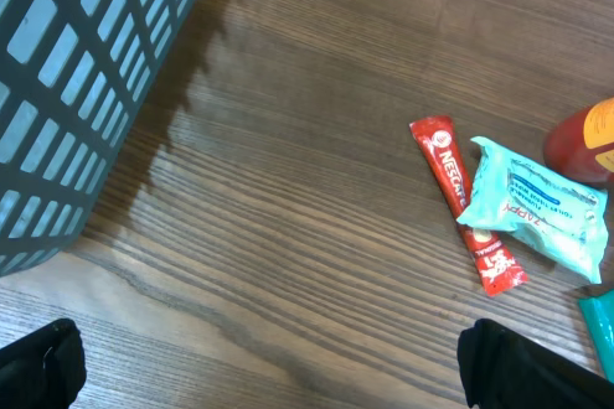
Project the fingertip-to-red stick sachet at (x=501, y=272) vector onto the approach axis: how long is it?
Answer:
189 millimetres
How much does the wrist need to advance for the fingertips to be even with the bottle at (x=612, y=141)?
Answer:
202 millimetres
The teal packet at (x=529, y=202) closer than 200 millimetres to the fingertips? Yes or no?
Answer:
no
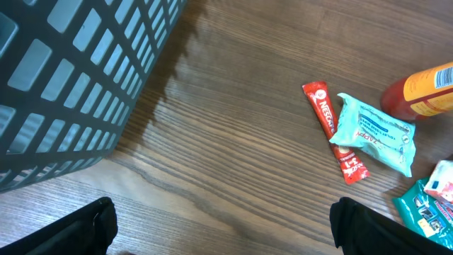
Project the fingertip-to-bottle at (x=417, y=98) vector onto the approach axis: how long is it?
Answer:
202 millimetres
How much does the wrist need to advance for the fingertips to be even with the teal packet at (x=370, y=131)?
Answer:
200 millimetres
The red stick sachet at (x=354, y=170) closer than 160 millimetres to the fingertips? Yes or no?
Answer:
no
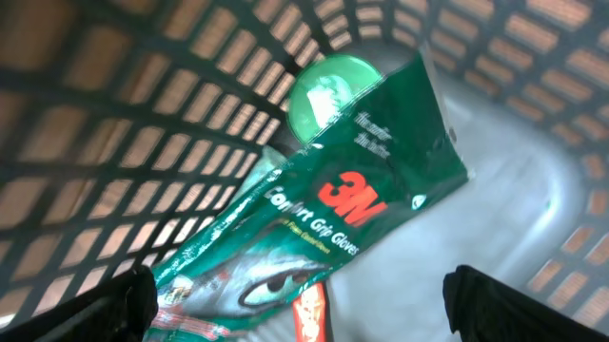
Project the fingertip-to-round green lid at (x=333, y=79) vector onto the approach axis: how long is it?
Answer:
129 millimetres
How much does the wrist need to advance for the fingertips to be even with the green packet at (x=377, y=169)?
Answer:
101 millimetres
